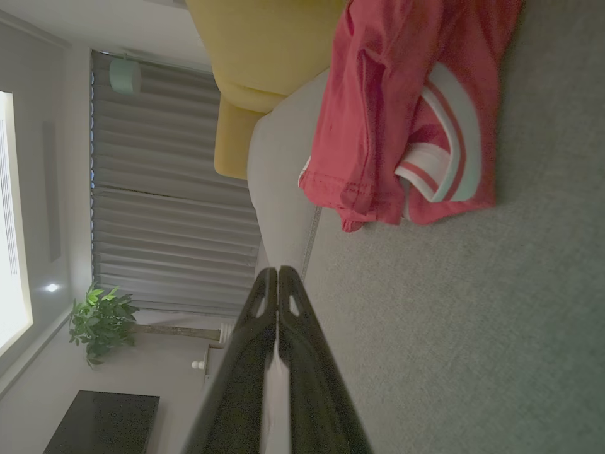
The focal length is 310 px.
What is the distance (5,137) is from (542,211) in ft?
11.26

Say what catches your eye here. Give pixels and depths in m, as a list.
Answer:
- jersey (375,127): 0.177 m

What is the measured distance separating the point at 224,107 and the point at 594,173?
9.436 ft

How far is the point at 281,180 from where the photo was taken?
835 millimetres

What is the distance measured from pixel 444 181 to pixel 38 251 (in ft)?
13.03

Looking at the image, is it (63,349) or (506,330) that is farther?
(63,349)

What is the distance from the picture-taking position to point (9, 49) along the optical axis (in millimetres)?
2345

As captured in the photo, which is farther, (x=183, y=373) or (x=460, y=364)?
(x=183, y=373)

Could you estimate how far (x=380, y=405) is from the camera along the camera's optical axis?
206mm

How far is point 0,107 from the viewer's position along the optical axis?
2.26 m

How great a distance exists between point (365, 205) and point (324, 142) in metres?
0.08

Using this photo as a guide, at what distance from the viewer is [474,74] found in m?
0.16

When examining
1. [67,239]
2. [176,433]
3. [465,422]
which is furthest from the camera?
[67,239]

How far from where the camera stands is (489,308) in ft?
0.48

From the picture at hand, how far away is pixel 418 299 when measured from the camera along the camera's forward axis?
0.19 metres

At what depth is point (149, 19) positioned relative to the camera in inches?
71.63

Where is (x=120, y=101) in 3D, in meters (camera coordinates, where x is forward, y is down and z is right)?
(3.279, -1.368, -1.975)

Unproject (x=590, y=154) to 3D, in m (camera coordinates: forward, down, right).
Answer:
(0.122, -0.027, 0.107)
